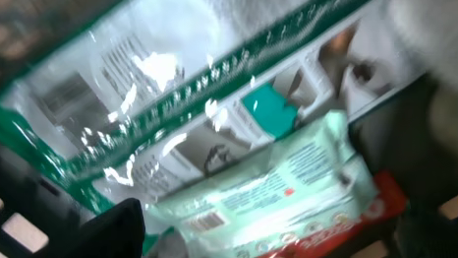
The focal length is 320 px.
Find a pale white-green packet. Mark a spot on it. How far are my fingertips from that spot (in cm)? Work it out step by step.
Where the fingertips would meet: pixel (267, 215), depth ≈ 9.5 cm
Pale white-green packet: pixel (298, 189), depth ≈ 19.1 cm
Forward = object depth - fingertip depth = 19.1 - 9.5 = 9.6 cm
Right of the fingertips ≈ 1.7 cm
Down from the fingertips ≈ 1.8 cm
Total distance = sqrt(forward^2 + right^2 + down^2) = sqrt(9.6^2 + 1.7^2 + 1.8^2) = 9.9 cm
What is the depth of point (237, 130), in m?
0.187
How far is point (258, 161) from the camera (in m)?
0.191
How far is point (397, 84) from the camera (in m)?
0.194
